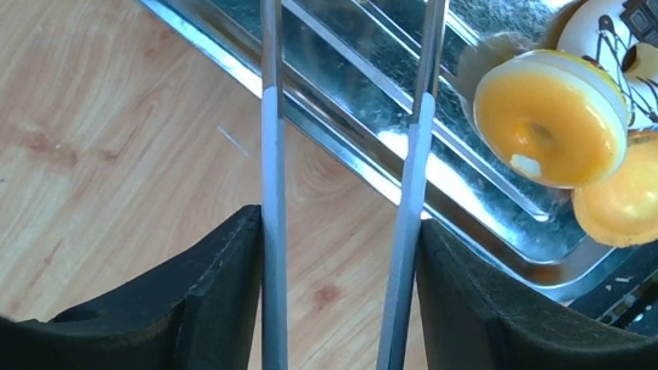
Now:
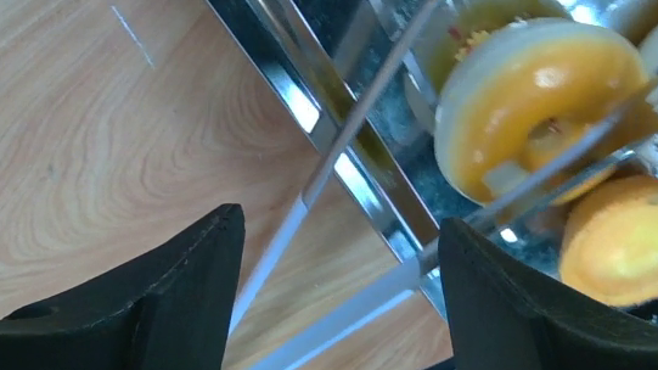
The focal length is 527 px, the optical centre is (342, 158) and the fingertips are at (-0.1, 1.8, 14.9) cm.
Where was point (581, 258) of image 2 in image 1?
[592, 206]
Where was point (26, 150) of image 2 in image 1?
[185, 233]
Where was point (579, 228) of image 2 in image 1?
[580, 185]
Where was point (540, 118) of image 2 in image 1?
[523, 123]
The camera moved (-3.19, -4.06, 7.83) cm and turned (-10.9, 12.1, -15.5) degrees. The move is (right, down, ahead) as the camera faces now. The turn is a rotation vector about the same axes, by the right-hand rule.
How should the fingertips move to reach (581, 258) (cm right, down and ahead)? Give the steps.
Same point in image 1: (592, 206)
Lens distortion: small
Without the rotation = (592, 206) rotated by (10.9, -12.1, 15.5) degrees = (459, 152)
Disparity in x = 459 - 581 = -122 px
Pixels from centre = 459 - 342 = 117 px
Depth = (focal length * move right - pixels from centre * move ahead) / disparity = (527 * (-3.19) - 117 * 7.83) / (-122) = (-1681.13 - 916.11) / (-122) = -2597.24 / (-122) = 21.3 cm
Right of the camera ~ 9.8 cm
Down from the camera ~ 4.1 cm
From the fingertips = (right, down, depth) - fingertips = (9.8, 4.1, 21.3) - (-0.1, 1.8, 14.9) = (9.9, 2.3, 6.4) cm
Between the fingers? no
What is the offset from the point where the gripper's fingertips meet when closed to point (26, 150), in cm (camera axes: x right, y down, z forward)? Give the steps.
Same point in image 1: (185, 233)
Lens distortion: small
Without the rotation = (185, 233) rotated by (10.9, -12.1, 15.5) degrees = (53, 71)
Disparity in y = 71 - 150 = -79 px
Pixels from centre = 71 - 158 = -87 px
Depth = (focal length * move down - pixels from centre * move ahead) / disparity = (527 * (-4.06) - (-87) * 7.83) / (-79) = (-2139.62 - (-681.21)) / (-79) = -1458.41 / (-79) = 18.5 cm
Right of the camera = (x - centre x) * depth / focal length = (26 - 342) * 18.5 / 527 = -11.1 cm
Down from the camera = (y - centre y) * depth / focal length = (150 - 158) * 18.5 / 527 = -0.3 cm
From the fingertips = (right, down, depth) - fingertips = (-11.1, -0.3, 18.5) - (-0.1, 1.8, 14.9) = (-11.0, -2.1, 3.6) cm
Between the fingers? no
